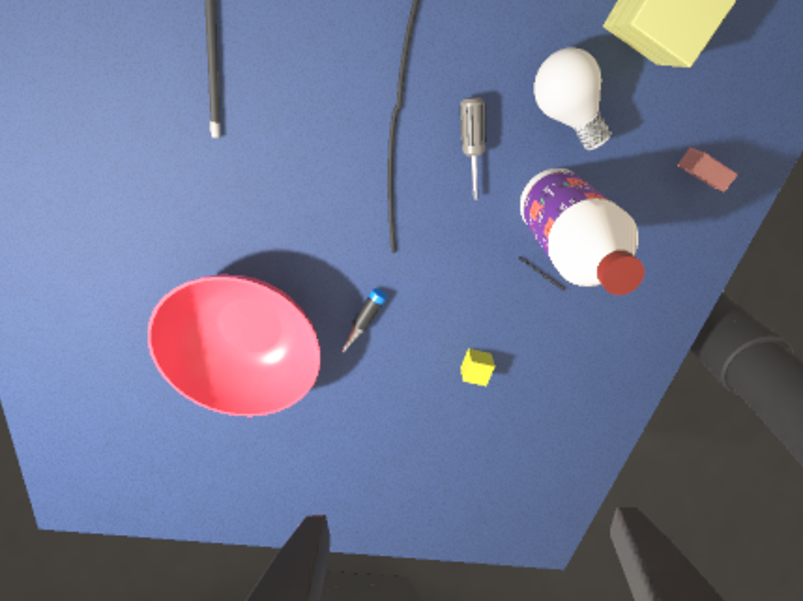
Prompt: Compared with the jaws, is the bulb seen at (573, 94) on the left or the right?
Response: Right.

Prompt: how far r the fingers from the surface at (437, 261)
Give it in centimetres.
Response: 42.3 cm.

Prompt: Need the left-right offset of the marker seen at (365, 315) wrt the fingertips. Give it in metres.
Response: Left: 0.079 m.

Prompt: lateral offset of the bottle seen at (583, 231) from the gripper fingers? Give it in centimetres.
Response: Right: 10.9 cm.

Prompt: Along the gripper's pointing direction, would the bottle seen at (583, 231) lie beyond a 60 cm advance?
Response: No.

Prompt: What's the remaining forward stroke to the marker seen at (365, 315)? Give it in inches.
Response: 15.3 in.

